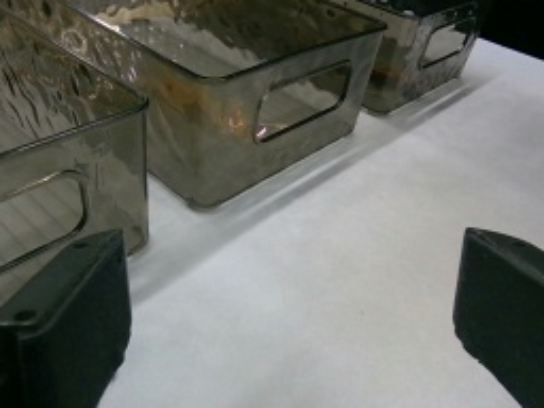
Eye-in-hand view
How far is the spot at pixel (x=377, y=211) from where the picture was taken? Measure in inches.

11 inches

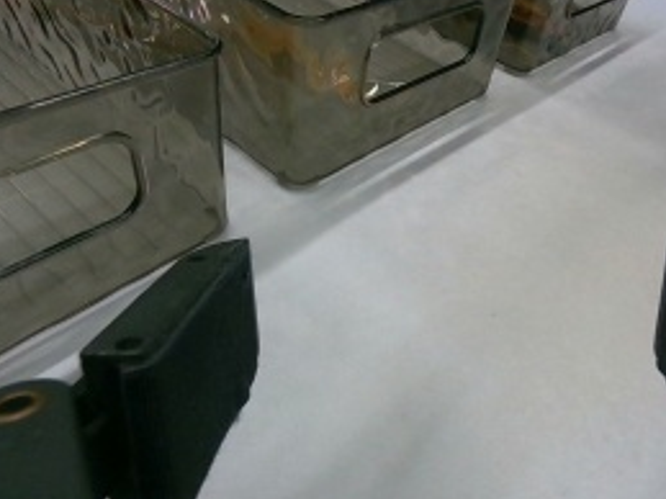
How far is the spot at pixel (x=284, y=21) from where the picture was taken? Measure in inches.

8 inches

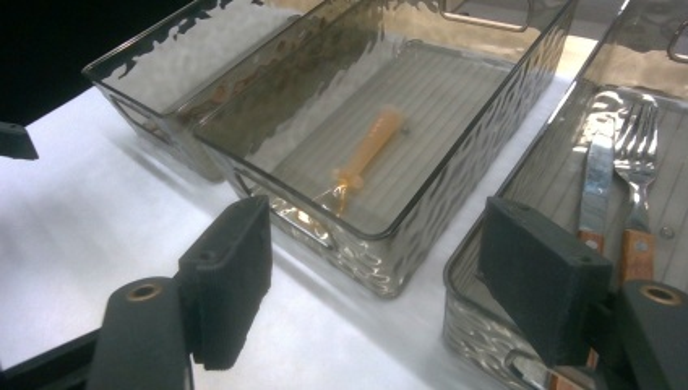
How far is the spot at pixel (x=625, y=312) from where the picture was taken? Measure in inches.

2 inches

